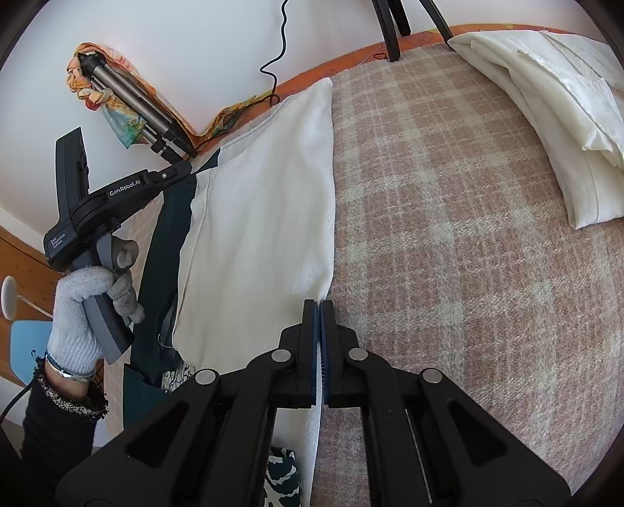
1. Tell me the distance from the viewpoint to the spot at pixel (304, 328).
0.099m
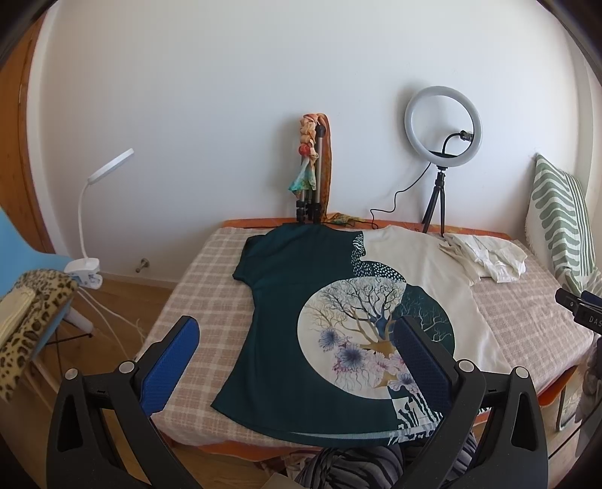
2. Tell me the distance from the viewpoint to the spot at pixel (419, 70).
0.456m
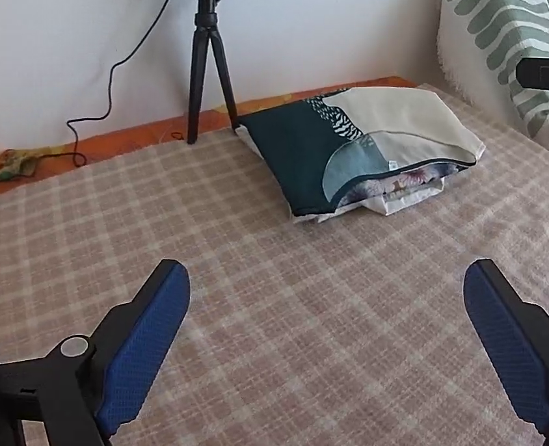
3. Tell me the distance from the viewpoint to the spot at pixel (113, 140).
0.547m
